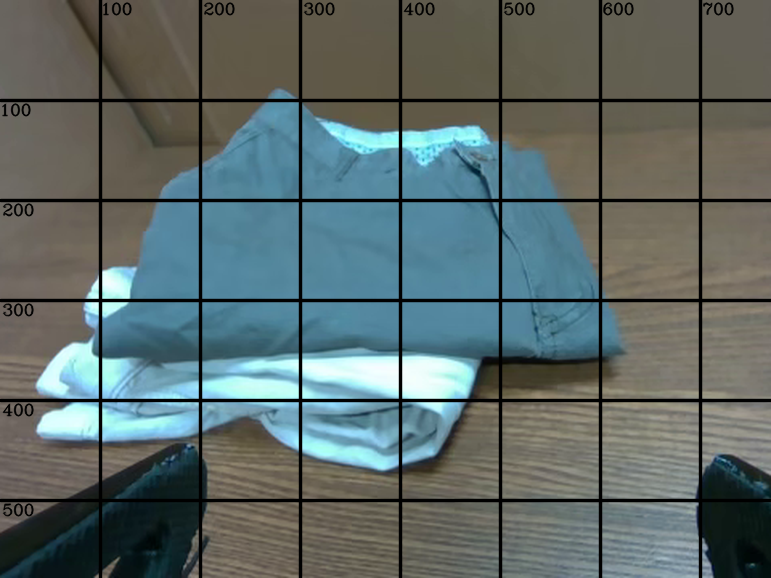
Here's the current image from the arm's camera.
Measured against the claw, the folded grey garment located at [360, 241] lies left.
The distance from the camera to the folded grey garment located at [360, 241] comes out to 33 centimetres.
